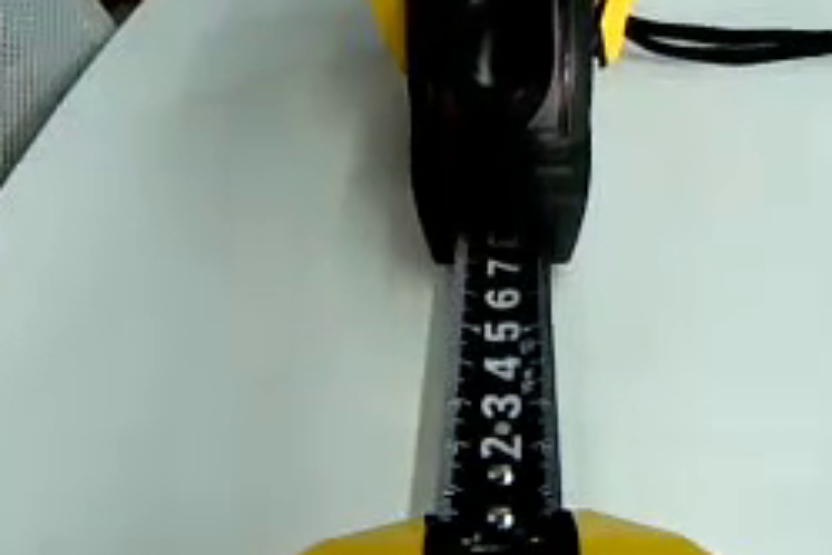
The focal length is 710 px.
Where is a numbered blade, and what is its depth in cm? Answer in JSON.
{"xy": [502, 412], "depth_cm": 13.6}
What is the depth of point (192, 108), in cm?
24.9
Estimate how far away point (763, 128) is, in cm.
23.9
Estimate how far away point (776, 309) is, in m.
0.182
